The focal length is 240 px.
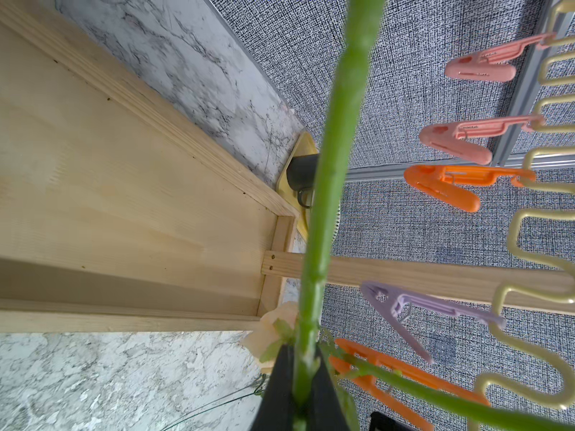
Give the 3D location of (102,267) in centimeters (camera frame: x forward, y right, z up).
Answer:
(27.4, -20.5, -5.4)

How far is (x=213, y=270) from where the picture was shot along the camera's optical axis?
1.314 ft

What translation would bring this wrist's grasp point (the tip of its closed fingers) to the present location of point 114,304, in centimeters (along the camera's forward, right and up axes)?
(18.9, -20.3, -4.5)

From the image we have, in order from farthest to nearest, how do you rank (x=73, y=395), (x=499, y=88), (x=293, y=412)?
(x=499, y=88), (x=73, y=395), (x=293, y=412)

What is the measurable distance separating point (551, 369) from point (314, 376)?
79.9 cm

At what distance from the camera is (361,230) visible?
83.2 centimetres

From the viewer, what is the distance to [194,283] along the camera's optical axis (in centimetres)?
37.2

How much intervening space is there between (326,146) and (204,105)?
382mm

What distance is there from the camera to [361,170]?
0.864m

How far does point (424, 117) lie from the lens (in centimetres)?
58.7

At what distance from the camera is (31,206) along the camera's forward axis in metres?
0.227

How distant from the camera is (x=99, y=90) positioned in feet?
0.864

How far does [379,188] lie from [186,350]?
726 millimetres

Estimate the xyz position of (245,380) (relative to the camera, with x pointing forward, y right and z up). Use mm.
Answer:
(473, -82, -306)

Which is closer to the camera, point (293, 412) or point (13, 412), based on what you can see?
point (293, 412)

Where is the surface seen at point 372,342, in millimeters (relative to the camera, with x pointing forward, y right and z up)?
(728, 263, -366)

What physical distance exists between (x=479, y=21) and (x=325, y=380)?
0.541 meters

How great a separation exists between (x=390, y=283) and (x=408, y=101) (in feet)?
1.357

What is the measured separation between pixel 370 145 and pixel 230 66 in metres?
0.470

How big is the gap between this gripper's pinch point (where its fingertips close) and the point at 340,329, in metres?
0.768

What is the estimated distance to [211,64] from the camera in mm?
392

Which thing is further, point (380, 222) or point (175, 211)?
point (380, 222)

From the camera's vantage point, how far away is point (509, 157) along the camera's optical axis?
1.986ft

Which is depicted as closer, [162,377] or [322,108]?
[162,377]

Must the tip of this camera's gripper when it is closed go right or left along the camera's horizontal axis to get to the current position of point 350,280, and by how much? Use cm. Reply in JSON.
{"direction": "right", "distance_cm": 10.3}

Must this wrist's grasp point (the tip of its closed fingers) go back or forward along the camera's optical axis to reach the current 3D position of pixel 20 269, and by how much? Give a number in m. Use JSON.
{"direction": "forward", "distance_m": 0.127}

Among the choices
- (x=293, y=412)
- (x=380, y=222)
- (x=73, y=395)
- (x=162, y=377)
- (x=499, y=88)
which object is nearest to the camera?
(x=293, y=412)
